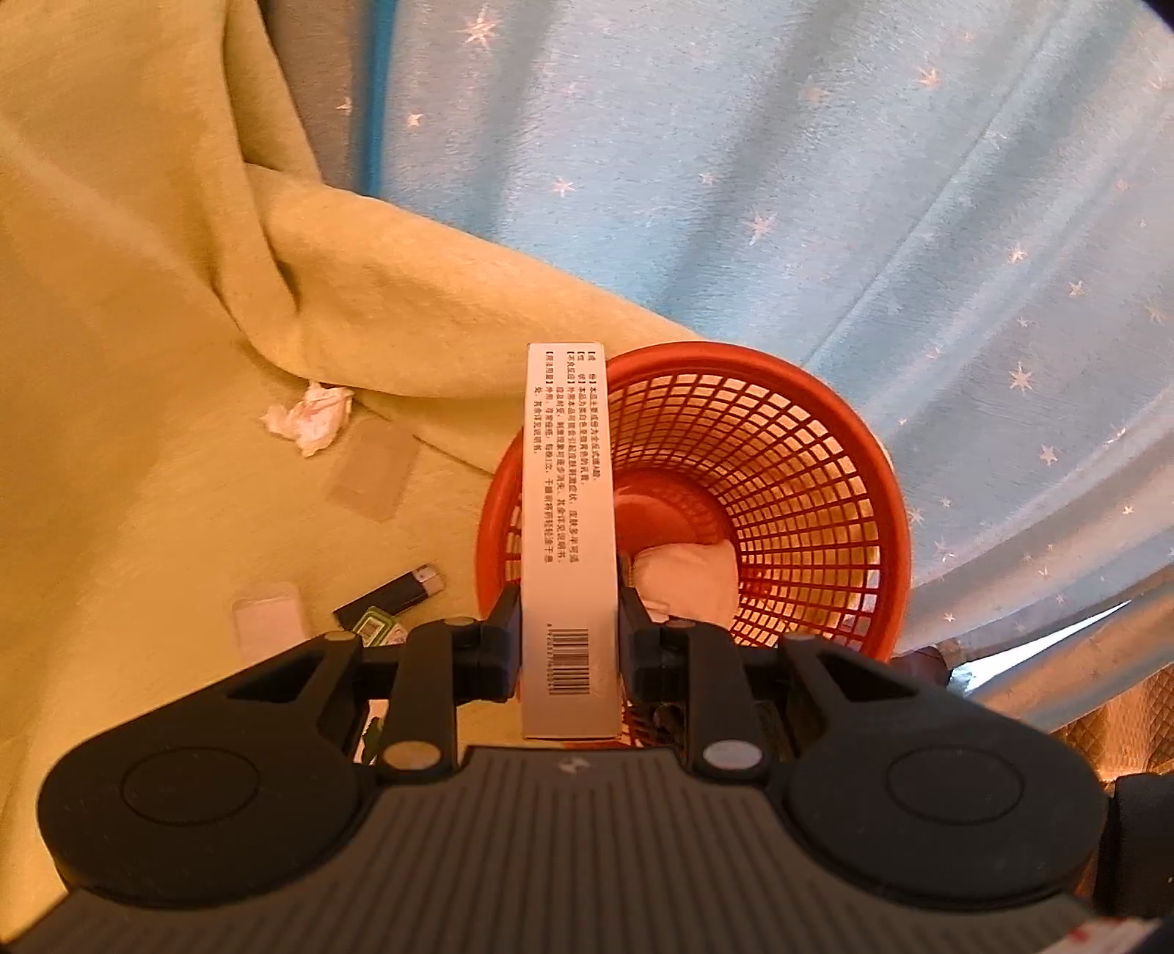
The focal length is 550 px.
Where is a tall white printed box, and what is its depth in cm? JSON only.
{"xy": [566, 514], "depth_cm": 14.6}
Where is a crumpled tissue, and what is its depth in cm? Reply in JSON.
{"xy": [312, 419], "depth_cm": 39.3}
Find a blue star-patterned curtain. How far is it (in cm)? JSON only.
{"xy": [808, 184], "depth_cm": 32.3}
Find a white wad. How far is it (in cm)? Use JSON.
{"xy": [687, 580], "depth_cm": 37.4}
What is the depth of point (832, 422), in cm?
26.2
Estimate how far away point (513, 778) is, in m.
0.057
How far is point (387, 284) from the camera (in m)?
0.331
